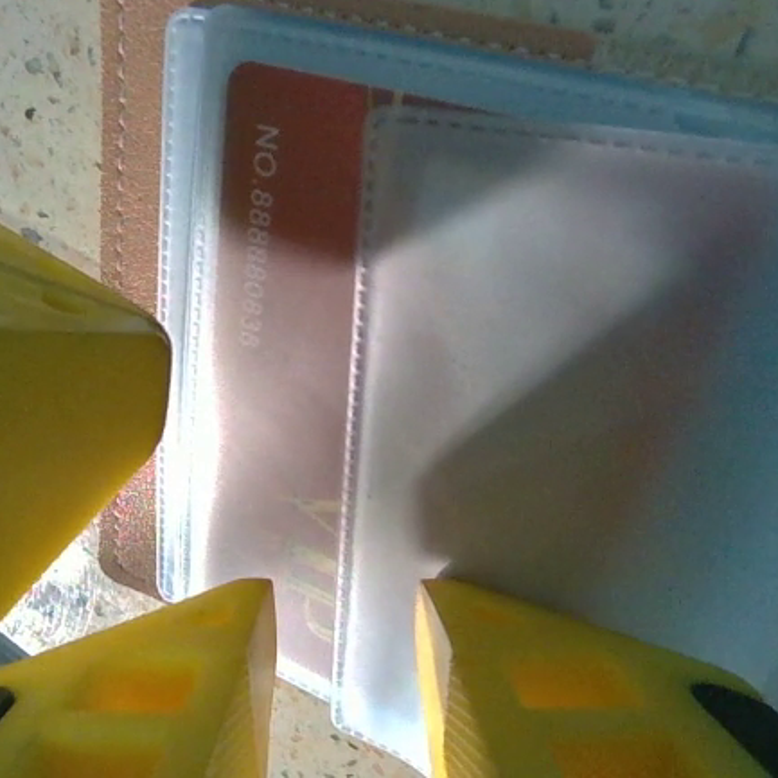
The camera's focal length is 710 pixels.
If this photo were flipped top to bottom, which half would the part of the holder at (132, 150) appear in, right or left? left
Should a centred tool travel away from or towards the left side of the frame to grab the holder at (132, 150)? towards
